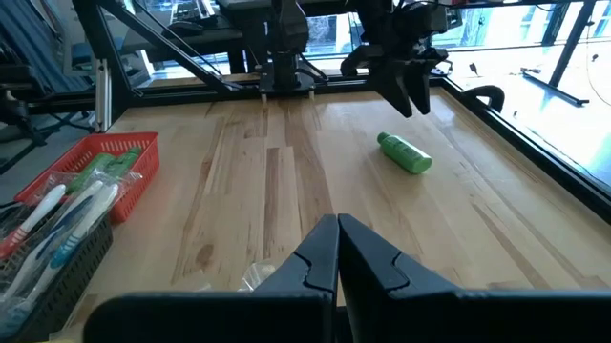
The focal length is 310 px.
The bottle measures 0.036 m across.
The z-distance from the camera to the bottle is 0.460 m.
